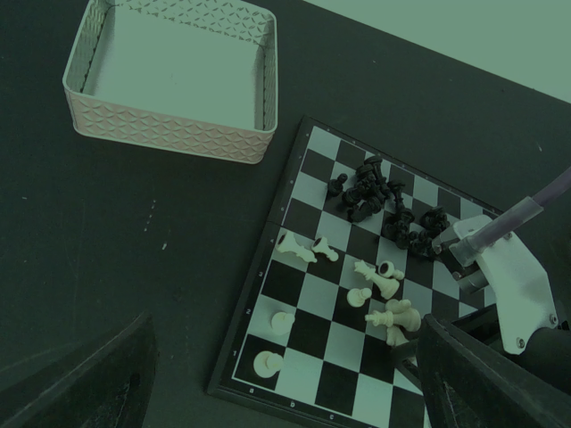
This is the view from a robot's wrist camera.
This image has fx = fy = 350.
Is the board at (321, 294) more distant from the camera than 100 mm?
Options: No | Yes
Yes
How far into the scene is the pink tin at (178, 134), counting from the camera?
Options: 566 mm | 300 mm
300 mm
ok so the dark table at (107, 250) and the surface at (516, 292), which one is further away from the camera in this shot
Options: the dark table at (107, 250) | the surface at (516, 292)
the dark table at (107, 250)
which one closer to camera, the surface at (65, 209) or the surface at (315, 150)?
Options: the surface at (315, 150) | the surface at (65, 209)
the surface at (65, 209)
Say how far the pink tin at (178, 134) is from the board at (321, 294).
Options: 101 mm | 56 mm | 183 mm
183 mm
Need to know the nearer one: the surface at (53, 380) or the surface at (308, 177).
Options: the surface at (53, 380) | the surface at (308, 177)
the surface at (53, 380)
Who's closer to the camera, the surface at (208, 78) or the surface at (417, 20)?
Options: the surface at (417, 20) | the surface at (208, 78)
the surface at (208, 78)
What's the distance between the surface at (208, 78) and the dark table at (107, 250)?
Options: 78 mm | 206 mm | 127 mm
206 mm
